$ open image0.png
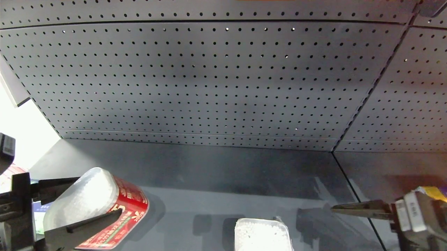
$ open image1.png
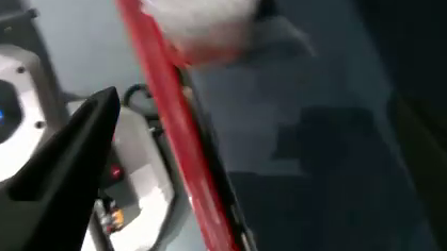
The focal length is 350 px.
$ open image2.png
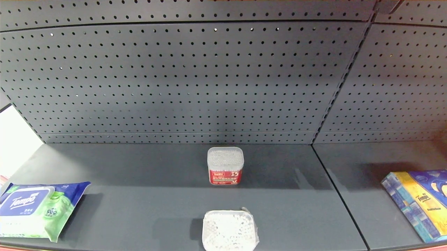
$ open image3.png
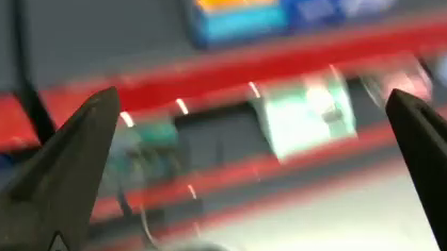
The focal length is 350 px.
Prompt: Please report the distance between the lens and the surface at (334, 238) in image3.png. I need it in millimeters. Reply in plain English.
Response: It's roughly 1060 millimeters from the lens.

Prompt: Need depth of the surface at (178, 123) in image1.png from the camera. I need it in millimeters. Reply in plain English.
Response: It's roughly 238 millimeters from the lens.

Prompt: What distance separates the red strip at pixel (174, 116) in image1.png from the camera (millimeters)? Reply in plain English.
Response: Estimated at 238 millimeters.

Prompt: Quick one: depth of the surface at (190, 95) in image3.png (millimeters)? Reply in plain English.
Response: Close to 283 millimeters.

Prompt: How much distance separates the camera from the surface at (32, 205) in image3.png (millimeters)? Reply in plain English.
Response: Approximately 74 millimeters.

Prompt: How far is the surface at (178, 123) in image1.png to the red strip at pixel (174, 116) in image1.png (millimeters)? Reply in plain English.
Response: Around 6 millimeters.

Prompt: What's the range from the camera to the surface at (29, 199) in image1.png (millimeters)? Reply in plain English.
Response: 77 millimeters, roughly.

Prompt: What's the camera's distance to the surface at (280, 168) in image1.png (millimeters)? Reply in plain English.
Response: 235 millimeters from the camera.

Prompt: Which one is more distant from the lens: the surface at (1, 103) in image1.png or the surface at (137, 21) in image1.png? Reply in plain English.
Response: It would be the surface at (1, 103) in image1.png.

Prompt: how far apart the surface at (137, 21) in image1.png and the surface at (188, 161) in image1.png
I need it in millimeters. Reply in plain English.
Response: It comes to 105 millimeters.

